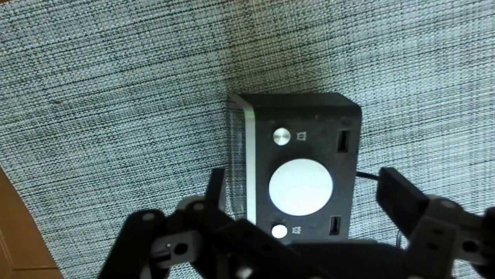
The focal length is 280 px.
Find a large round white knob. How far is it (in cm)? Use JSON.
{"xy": [301, 187], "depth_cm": 17.7}
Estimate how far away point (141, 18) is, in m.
0.20
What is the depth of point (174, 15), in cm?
20.4
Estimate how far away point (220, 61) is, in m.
0.22
